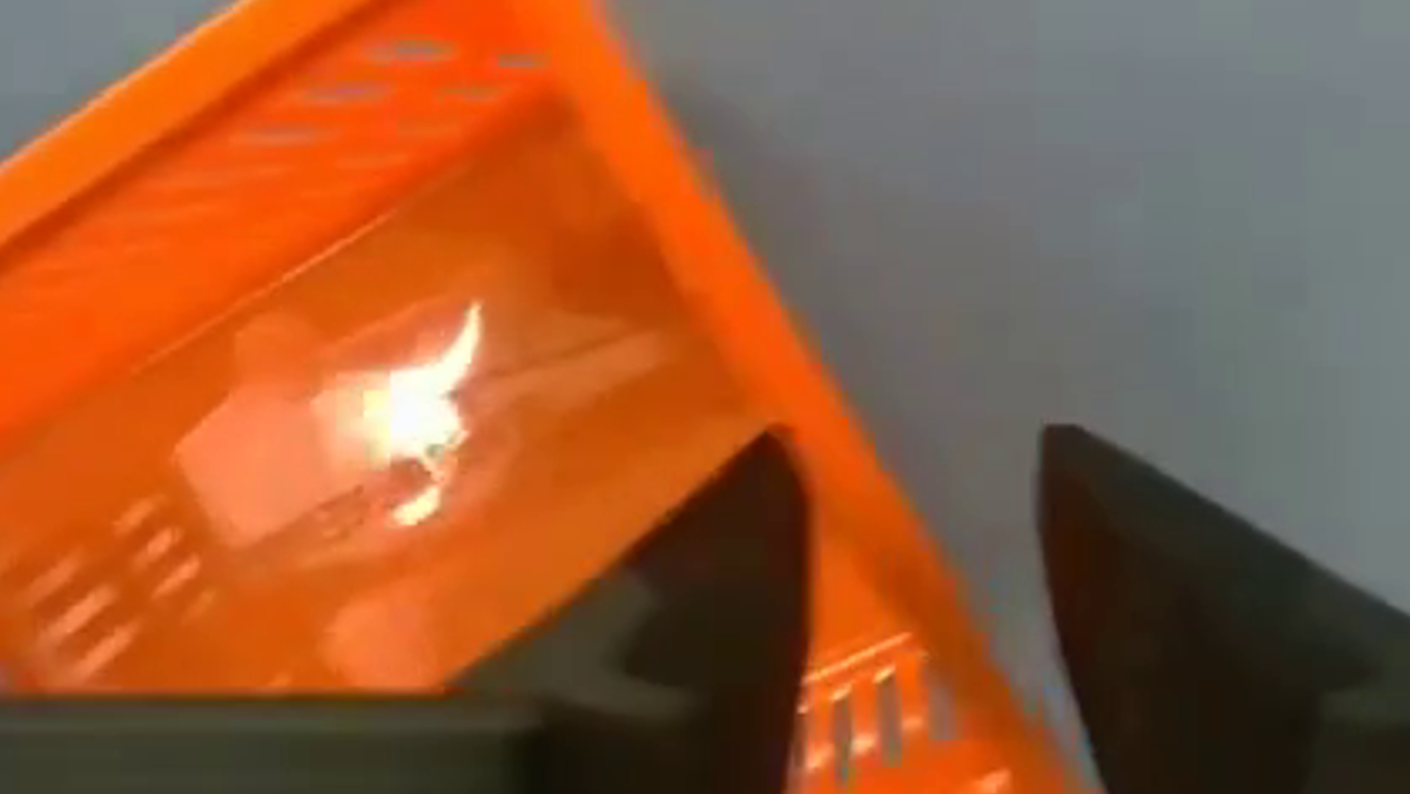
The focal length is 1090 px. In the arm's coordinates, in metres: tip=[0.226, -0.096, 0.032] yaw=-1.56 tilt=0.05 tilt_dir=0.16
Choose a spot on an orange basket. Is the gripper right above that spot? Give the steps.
Orange basket: at (270, 385)
Going straight down, the gripper lands at: (906, 320)
Error right in the image ≈ -0.092 m
Error up in the image ≈ -0.011 m
Image right, in the arm's axes = (cos(yaw), sin(yaw)) = (cos(-1.56), sin(-1.56)) = (0.011, -1.000)
Image up, in the arm's axes = (-sin(yaw), cos(yaw)) = (1.000, 0.011)
Move = error right × image right + error up × image up = -0.092 × (0.011, -1.000) + (-0.011) × (1.000, 0.011) = (-0.012, 0.092) m
Target = tip + move = (0.226, -0.096) + (-0.012, 0.092) = (0.214, -0.004) m
Distance to move = √((-0.012)² + 0.092²) = 0.093 m
Lined up (within 0.02 m)? 0.093 ≥ 0.02, so no
